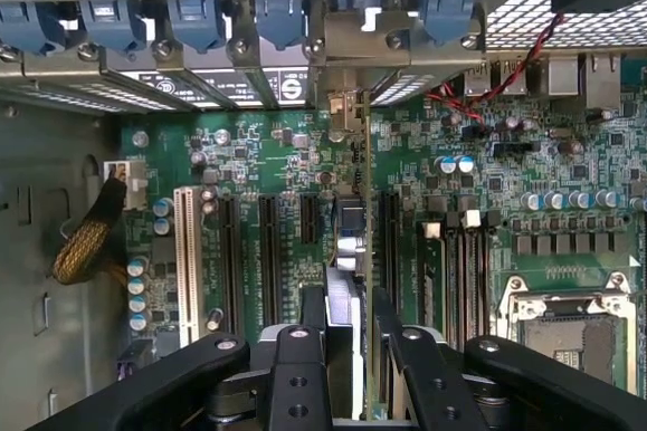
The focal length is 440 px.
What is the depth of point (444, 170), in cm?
22.1
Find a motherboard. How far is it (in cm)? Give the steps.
Position in the image: (510, 213)
Edges: (126, 235), (645, 235)
Size in pixels = 645 − 126 = 519 px
Real size ≈ 27.4 cm
Depth = focal length × real size ÷ size in pixels = 440 × 27.4 ÷ 519 = 23.2 cm
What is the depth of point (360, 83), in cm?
15.0
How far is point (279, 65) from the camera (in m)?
0.120
